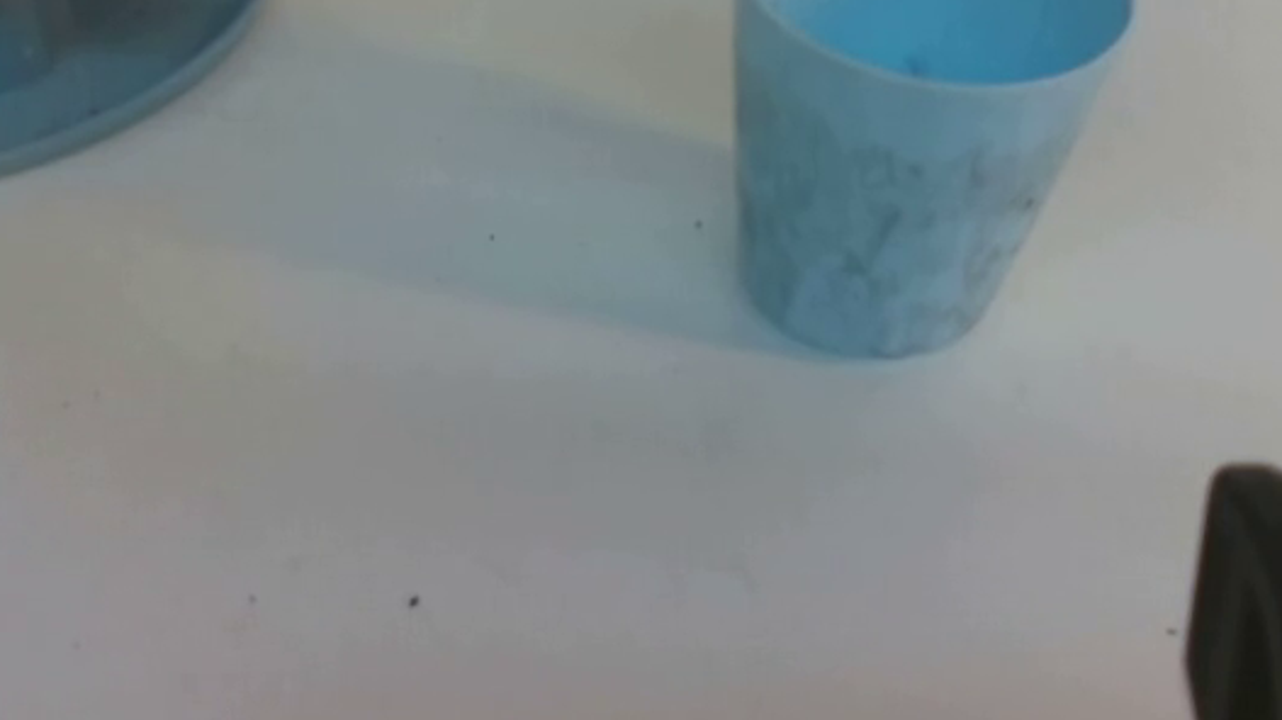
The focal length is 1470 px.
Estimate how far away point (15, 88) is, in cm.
36.3
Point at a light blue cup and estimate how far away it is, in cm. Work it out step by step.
Pixel: (928, 103)
Endpoints: (735, 111), (1086, 111)
Apparent size = 1086 - 735 = 351 px
Real size: about 6.9 cm
Distance = focal length * real size / apparent size = 1470 * 6.9 / 351 = 28.9 cm
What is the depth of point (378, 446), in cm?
29.8
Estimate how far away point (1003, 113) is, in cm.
27.5
